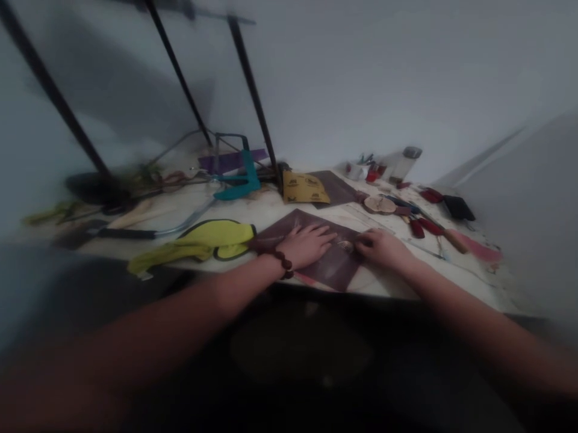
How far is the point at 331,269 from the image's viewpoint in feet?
1.42

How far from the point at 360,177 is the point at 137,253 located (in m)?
0.71

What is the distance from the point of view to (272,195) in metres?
0.66

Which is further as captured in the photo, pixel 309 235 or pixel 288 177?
pixel 288 177

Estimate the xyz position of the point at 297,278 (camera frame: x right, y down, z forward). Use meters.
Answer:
(0.019, 0.179, 0.419)

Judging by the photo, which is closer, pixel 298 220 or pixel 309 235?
pixel 309 235

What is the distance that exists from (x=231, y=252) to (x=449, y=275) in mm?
541

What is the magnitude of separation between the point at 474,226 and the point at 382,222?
1.103ft

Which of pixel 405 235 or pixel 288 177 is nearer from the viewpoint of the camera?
pixel 405 235

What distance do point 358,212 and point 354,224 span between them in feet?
0.25

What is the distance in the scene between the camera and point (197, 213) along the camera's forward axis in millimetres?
578

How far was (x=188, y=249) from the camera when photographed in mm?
460

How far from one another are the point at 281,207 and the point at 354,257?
0.30 meters

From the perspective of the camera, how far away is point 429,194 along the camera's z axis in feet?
2.19

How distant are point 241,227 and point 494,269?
697mm

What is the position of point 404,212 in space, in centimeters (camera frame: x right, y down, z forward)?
(39.5, -1.8, 58.3)

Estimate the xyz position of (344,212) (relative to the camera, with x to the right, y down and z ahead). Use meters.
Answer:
(0.179, -0.017, 0.595)

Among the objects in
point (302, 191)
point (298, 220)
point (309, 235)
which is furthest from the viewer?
point (302, 191)

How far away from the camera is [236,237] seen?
0.48m

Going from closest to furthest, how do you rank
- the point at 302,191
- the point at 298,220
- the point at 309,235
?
the point at 309,235 → the point at 298,220 → the point at 302,191

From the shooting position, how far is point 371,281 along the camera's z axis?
15.61 inches

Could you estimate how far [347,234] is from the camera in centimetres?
51.5

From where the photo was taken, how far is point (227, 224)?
49.4 cm
